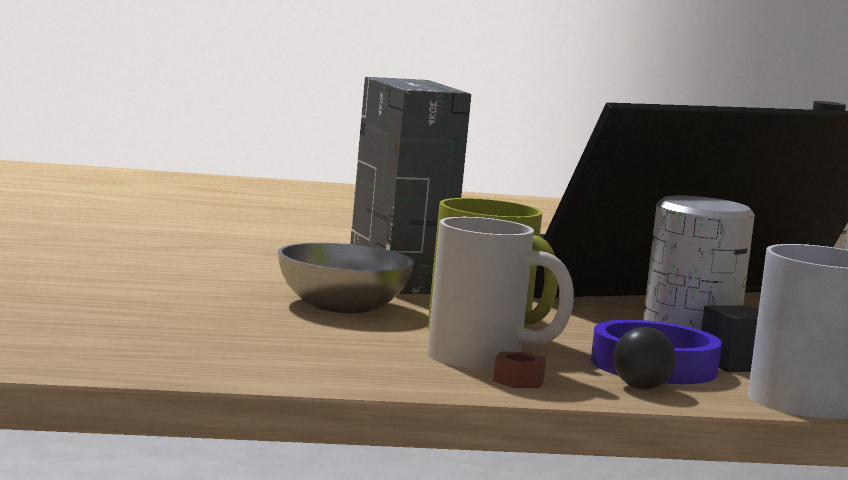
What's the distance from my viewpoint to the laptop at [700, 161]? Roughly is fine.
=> 1.5 meters
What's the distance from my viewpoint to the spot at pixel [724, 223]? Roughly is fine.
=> 1.4 meters
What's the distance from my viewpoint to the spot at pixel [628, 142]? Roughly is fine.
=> 1.5 meters
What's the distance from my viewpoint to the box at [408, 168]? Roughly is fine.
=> 1.5 meters
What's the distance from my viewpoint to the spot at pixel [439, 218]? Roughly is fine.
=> 1.4 meters
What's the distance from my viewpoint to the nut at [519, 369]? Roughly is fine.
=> 1.3 meters
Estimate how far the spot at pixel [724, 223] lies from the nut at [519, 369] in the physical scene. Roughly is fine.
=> 0.2 meters
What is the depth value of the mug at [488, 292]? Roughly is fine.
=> 1.3 meters
